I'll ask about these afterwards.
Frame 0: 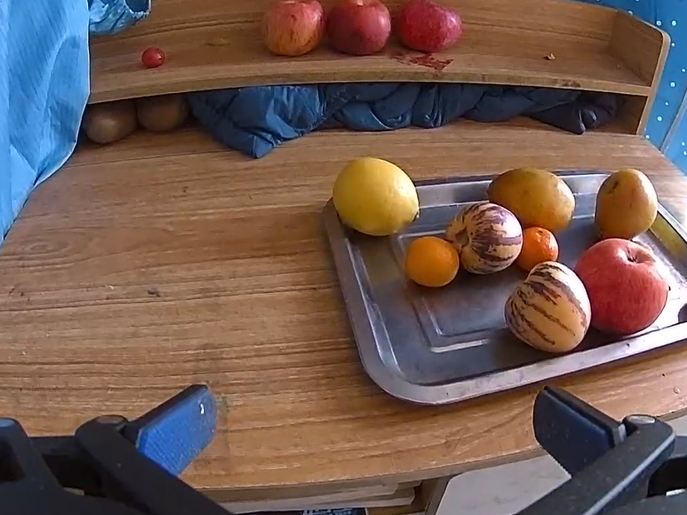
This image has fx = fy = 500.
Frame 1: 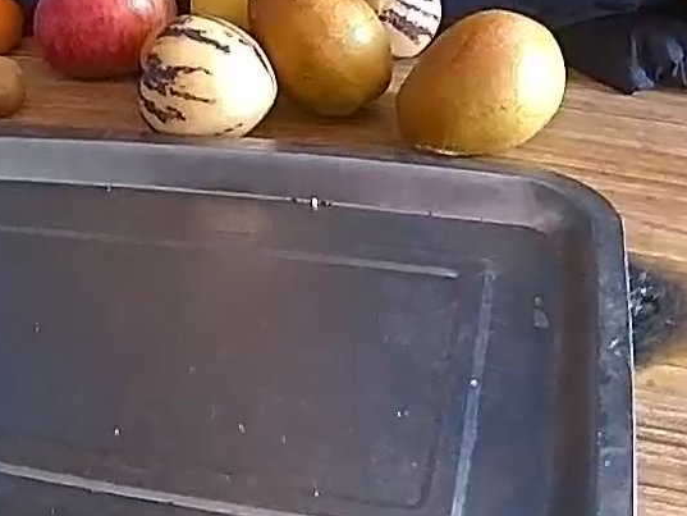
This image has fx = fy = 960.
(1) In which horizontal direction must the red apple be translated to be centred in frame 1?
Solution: Right.
